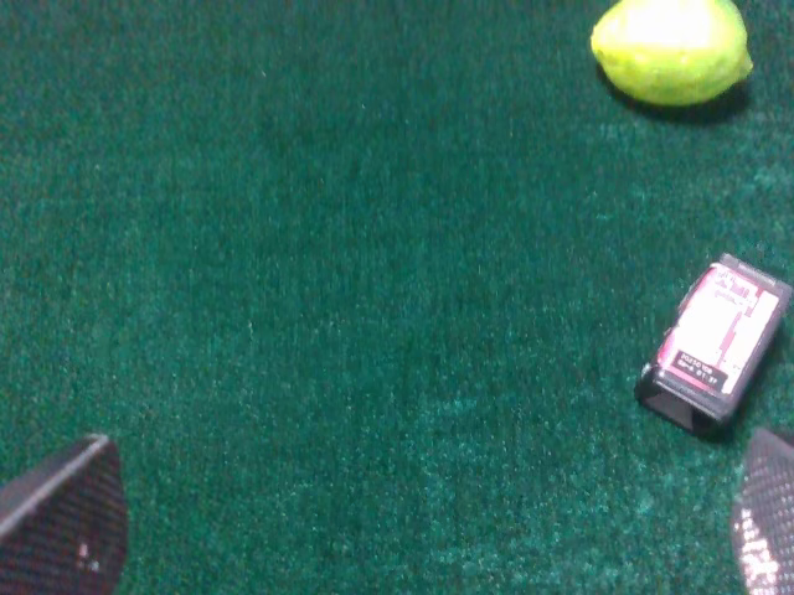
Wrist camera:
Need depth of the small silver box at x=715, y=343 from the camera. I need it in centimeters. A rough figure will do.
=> 36 centimeters.
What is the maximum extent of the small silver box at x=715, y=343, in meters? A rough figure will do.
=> I make the small silver box at x=715, y=343 about 0.09 meters.
